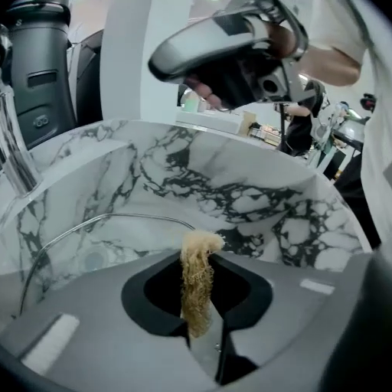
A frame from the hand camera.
Q1. Checking: how far is the surface at (134, 230) from my camera right now in meters?
A1. roughly 0.203 m

Q2. what is distance of the marble sink at (259, 200) to the camera
I need it in meters.
A2. roughly 0.184 m

Q3. What depth would a depth sensor at the camera report for the surface at (105, 132) in meters?
A3. roughly 0.195 m

Q4. What depth would a depth sensor at the camera report for the surface at (165, 237) in meters?
A4. roughly 0.204 m

